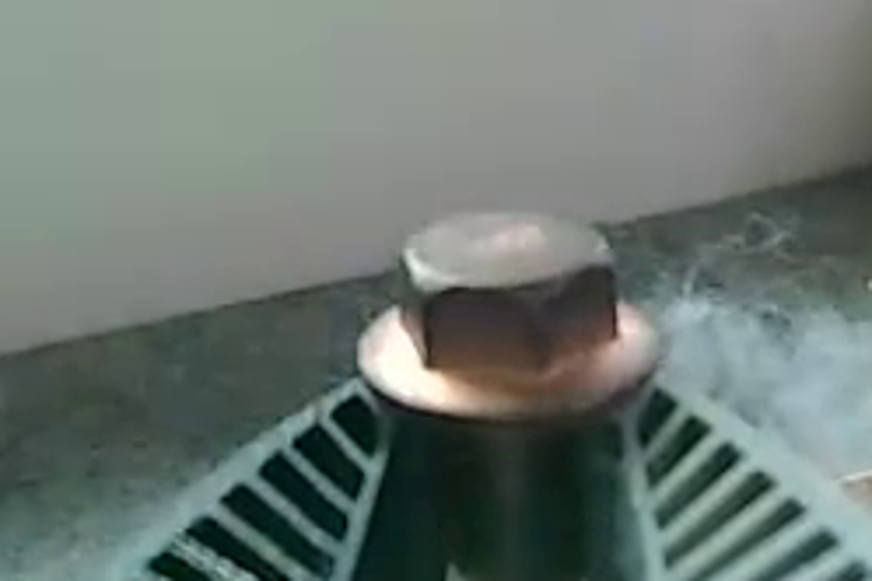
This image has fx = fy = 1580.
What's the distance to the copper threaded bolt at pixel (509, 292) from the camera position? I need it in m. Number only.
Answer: 0.106
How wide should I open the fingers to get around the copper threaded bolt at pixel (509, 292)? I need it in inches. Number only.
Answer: 0.6
